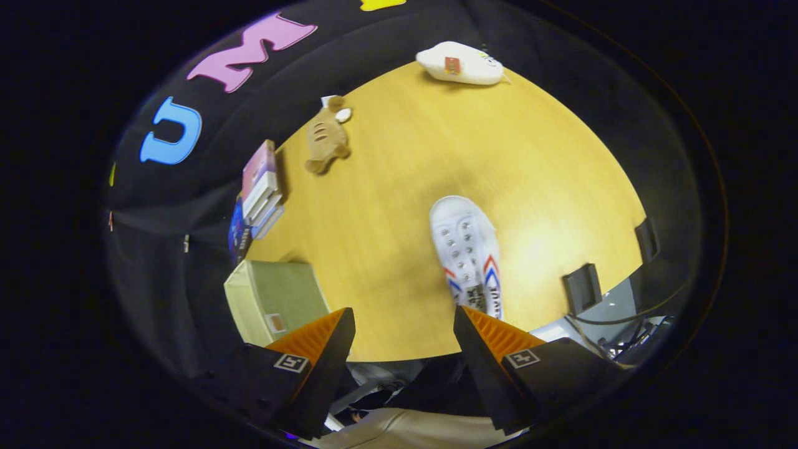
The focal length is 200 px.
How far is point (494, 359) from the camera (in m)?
0.071
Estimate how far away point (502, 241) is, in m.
0.274
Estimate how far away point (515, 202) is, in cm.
26.9
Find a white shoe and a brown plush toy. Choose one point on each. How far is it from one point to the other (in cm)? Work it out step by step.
White shoe: pixel (464, 231), depth ≈ 25.8 cm
Brown plush toy: pixel (328, 145), depth ≈ 41.1 cm
Offset across the image ≈ 34.2 cm
Depth offset = 41.1 − 25.8 = 15.3 cm
Straight-line distance = √(offset across the image² + depth offset²) = √(34.2² + 15.3²) = 37.5 cm
